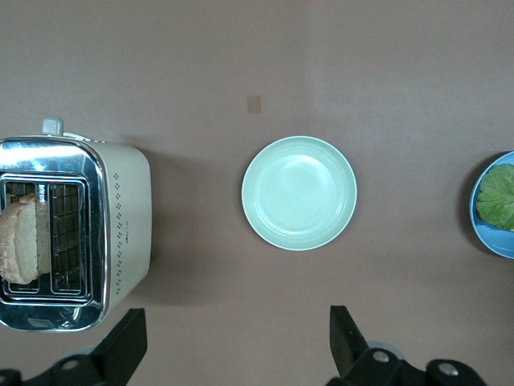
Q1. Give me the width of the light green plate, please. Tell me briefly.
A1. 19.9 centimetres, roughly.

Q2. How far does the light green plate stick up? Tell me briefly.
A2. It's 1.9 centimetres tall.

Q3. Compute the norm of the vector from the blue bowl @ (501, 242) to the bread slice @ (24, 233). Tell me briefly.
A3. My estimate is 73.7 centimetres.

